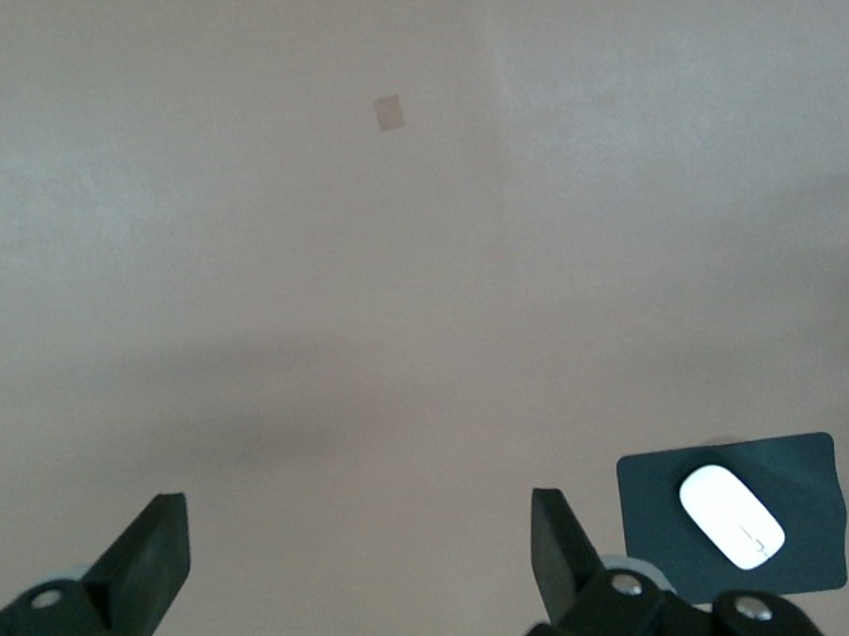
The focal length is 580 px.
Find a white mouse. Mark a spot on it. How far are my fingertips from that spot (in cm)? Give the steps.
Where the fingertips would meet: at (362, 502), depth ≈ 16.4 cm
White mouse: at (734, 518), depth ≈ 53.7 cm
Forward = object depth − fingertip depth = 53.7 − 16.4 = 37.3 cm
Right of the fingertips ≈ 32.2 cm
Down from the fingertips ≈ 15.7 cm
Total distance = √(forward² + right² + down²) = √(37.3² + 32.2² + 15.7²) = 51.7 cm
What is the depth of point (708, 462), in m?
0.552
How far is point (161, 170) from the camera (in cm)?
55.0
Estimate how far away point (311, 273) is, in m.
0.554
